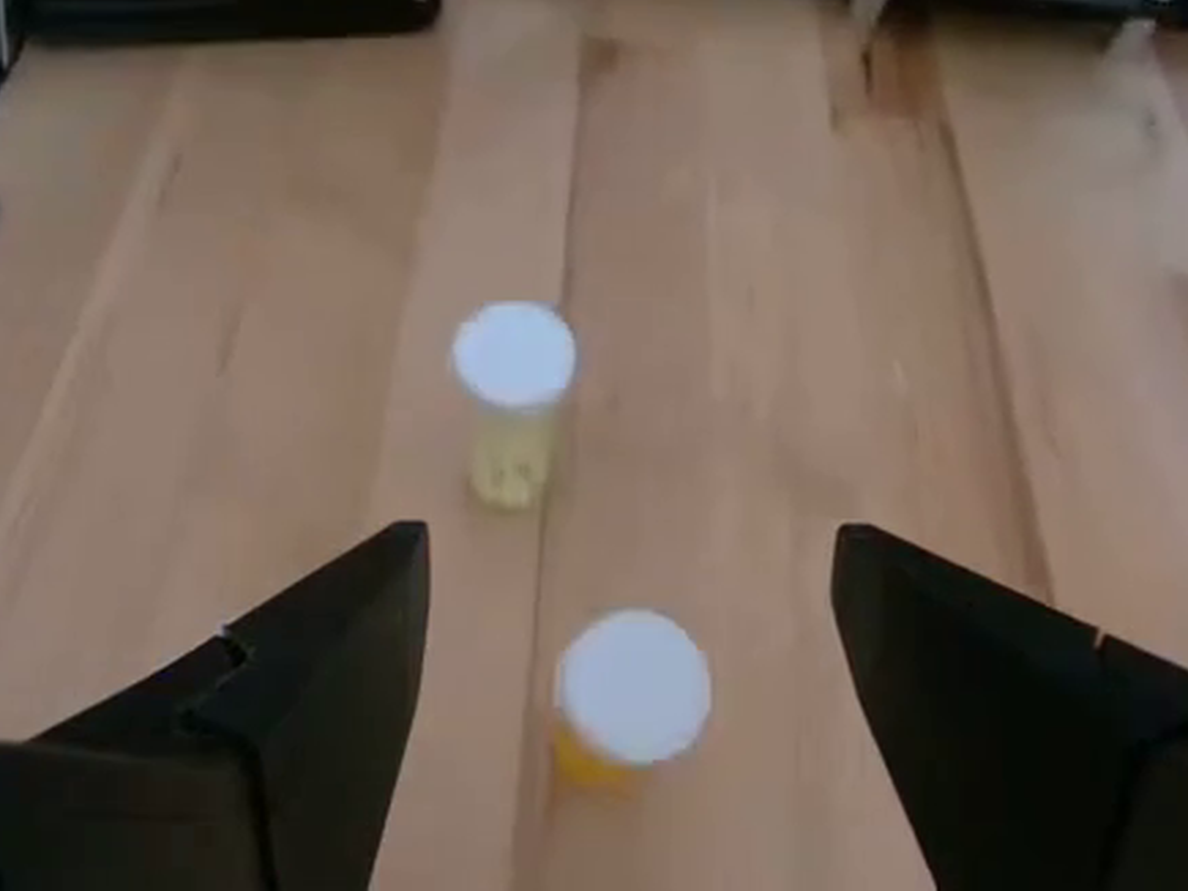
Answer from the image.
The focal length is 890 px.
The span of the white cap seen at <634, 673> from edge to edge is one inch.
